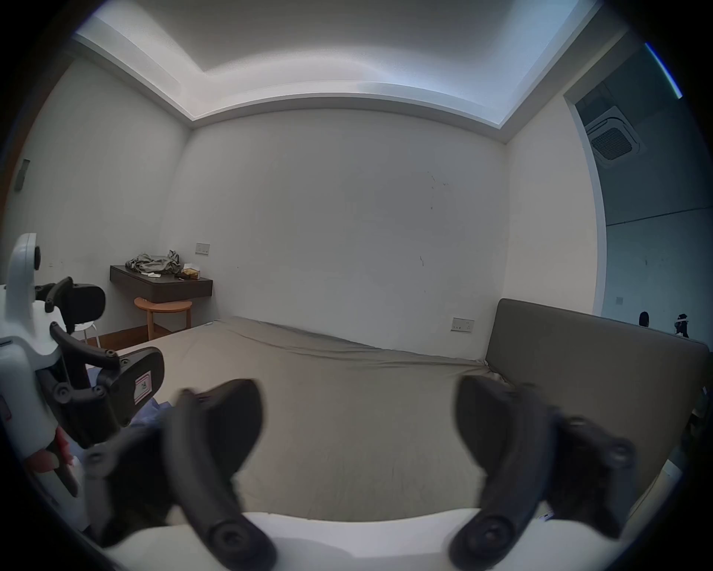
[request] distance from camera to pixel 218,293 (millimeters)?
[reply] ~1542 millimeters.
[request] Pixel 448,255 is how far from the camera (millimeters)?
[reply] ~1397 millimeters.
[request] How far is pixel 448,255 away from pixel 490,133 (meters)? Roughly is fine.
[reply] ~1.21 meters.
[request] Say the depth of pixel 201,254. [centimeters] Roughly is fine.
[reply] ~154 centimeters.
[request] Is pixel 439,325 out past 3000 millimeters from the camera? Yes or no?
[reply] No.
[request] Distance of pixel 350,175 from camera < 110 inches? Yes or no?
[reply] Yes.
